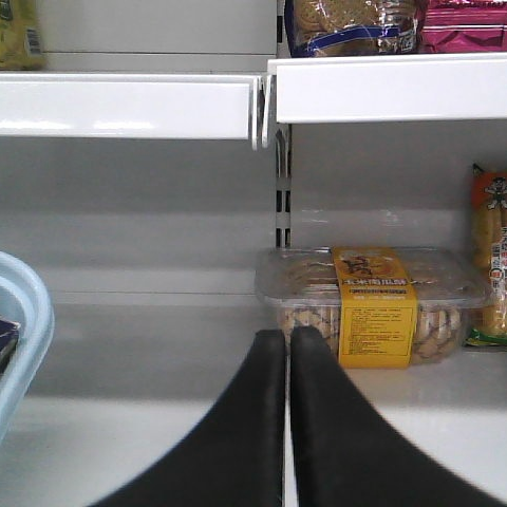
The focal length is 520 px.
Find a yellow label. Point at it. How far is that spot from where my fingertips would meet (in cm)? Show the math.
Where the fingertips would meet: at (286, 365), depth ≈ 12.0 cm
Yellow label: at (377, 322), depth ≈ 51.3 cm
Ahead = object depth − fingertip depth = 51.3 − 12.0 = 39.3 cm
Right of the fingertips ≈ 9.0 cm
Down from the fingertips ≈ 5.6 cm
Total distance = √(ahead² + right² + down²) = √(39.3² + 9.0² + 5.6²) = 40.7 cm
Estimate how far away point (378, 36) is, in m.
0.479
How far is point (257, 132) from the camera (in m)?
0.267
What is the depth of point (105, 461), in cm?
43.0
